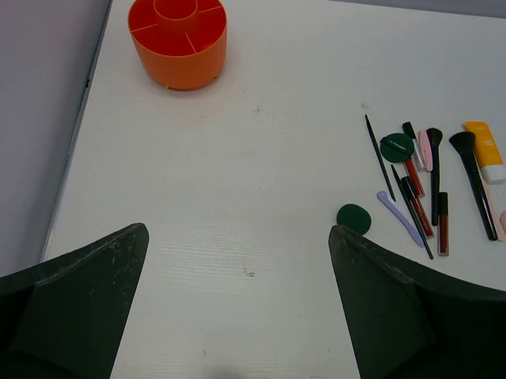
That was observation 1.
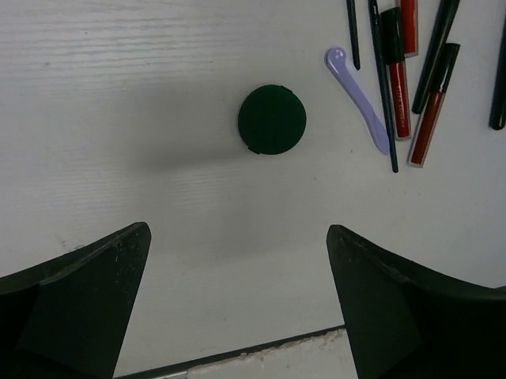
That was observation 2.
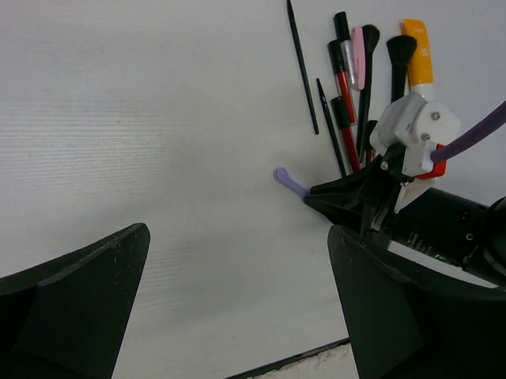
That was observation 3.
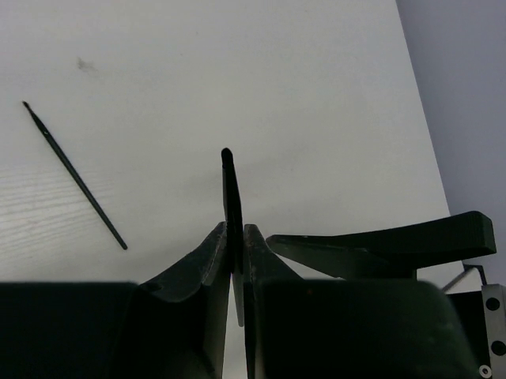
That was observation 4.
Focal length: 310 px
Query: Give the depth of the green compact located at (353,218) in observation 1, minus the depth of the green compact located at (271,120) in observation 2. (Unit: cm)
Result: 24.0
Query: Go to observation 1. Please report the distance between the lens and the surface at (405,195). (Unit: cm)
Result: 48.9
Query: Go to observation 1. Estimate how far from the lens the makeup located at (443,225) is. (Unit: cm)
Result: 47.1
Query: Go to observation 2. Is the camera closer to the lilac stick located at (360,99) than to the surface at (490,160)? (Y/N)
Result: Y
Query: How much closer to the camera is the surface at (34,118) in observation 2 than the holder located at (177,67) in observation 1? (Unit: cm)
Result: 26.3
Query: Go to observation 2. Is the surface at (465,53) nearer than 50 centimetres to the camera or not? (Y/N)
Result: Y
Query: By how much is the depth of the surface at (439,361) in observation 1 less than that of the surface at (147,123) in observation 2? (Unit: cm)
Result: 14.7
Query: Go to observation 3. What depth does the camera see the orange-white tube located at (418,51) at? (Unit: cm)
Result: 41.2
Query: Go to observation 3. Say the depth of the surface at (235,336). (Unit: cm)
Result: 32.8
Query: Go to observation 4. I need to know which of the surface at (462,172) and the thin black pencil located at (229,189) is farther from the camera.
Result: surface at (462,172)
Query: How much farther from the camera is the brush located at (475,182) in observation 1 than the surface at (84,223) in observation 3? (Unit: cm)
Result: 23.6
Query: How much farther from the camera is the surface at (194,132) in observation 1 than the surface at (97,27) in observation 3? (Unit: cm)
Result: 23.9
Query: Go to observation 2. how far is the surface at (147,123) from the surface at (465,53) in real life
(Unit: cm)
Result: 26.6
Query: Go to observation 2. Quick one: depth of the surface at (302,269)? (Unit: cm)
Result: 29.1
